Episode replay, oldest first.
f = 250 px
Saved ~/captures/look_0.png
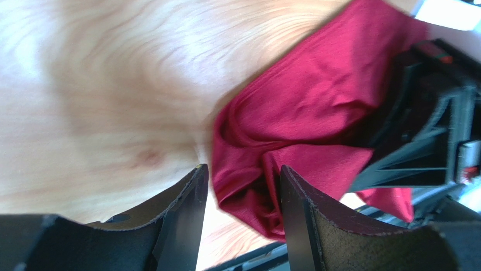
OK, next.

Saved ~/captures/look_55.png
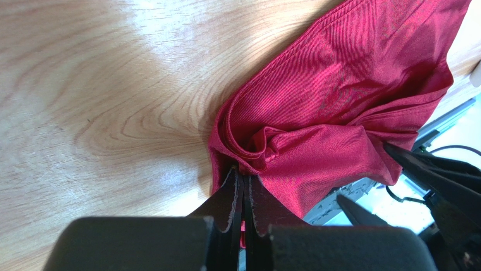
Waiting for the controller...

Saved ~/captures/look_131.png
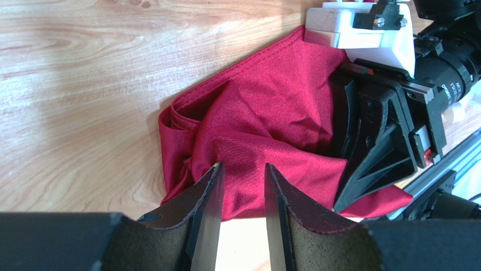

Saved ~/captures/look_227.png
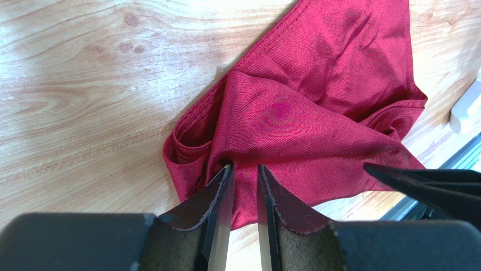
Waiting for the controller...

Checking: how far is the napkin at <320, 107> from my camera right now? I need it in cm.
Roughly 17.5 centimetres.
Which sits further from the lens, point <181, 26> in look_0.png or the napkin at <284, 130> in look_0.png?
The napkin at <284, 130> in look_0.png is the farther one.
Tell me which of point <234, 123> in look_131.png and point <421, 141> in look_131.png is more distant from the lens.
point <421, 141> in look_131.png
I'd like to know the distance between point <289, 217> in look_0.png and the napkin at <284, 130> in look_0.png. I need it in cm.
I get 7.6 centimetres.
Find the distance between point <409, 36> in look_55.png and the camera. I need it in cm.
16.1 centimetres.
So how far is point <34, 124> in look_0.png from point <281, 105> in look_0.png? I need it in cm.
Close to 13.0 centimetres.
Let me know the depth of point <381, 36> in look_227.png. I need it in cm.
Somewhere near 20.2 centimetres.
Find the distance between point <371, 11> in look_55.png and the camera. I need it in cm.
Maybe 12.3 centimetres.
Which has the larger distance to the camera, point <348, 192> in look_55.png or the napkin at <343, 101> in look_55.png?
Point <348, 192> in look_55.png is further away.
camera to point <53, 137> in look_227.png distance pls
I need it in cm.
9.9 centimetres from the camera.
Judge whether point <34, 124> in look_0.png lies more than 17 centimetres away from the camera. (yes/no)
no
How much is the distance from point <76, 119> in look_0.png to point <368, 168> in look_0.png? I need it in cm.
Around 19.4 centimetres.
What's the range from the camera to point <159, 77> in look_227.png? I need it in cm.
Looks like 11.5 centimetres.
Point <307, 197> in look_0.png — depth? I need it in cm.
Somewhere near 9.3 centimetres.
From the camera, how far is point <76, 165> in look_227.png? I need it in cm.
Somewhere near 10.7 centimetres.
